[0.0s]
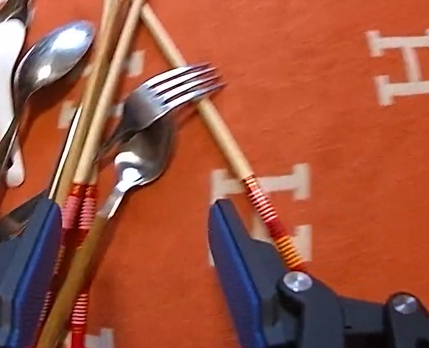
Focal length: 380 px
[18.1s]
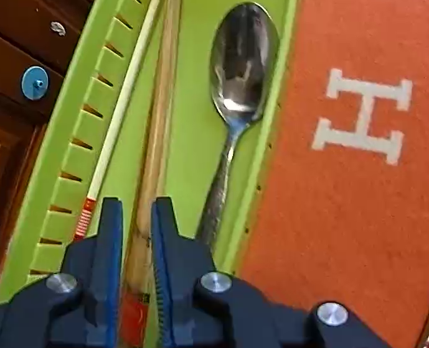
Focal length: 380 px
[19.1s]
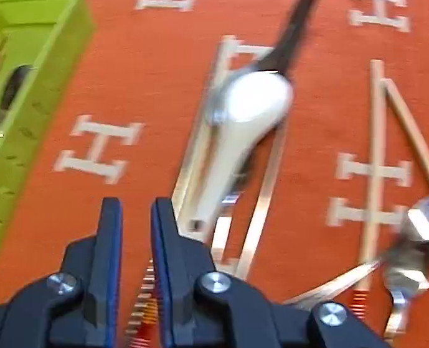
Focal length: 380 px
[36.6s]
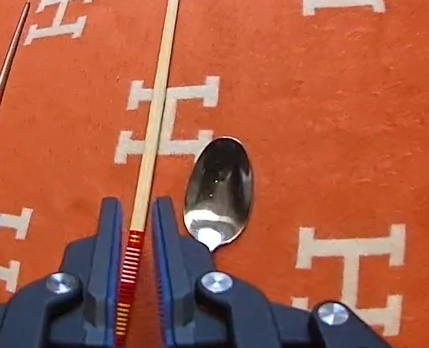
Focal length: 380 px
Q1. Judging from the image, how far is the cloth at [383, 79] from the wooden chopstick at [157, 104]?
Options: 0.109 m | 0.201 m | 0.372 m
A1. 0.109 m

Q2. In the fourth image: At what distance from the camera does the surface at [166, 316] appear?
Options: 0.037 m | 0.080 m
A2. 0.080 m

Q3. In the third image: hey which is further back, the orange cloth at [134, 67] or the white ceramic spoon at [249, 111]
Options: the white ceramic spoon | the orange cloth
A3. the orange cloth

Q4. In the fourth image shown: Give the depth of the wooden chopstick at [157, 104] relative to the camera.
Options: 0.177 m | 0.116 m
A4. 0.177 m

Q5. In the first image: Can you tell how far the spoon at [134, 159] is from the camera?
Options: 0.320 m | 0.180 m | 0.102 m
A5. 0.180 m

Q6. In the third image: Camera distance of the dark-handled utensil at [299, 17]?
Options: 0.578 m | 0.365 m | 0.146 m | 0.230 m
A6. 0.230 m

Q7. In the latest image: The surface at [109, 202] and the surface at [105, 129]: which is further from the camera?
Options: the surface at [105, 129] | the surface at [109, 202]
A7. the surface at [105, 129]

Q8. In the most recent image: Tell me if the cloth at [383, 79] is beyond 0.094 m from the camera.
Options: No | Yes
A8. Yes

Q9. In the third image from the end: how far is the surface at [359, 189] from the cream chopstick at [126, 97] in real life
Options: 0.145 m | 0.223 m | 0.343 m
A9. 0.145 m

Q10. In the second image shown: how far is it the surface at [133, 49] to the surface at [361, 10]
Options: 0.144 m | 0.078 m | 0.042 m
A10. 0.144 m

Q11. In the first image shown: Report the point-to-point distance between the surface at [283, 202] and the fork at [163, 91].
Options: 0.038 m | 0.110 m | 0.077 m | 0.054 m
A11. 0.077 m

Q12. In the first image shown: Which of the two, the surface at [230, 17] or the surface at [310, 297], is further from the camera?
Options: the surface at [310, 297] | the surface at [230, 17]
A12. the surface at [230, 17]

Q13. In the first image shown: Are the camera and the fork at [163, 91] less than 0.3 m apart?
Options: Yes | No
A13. Yes

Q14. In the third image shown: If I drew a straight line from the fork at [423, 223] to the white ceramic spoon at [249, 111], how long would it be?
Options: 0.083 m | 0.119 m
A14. 0.119 m

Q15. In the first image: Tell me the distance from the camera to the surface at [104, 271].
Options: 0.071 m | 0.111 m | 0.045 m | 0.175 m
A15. 0.175 m

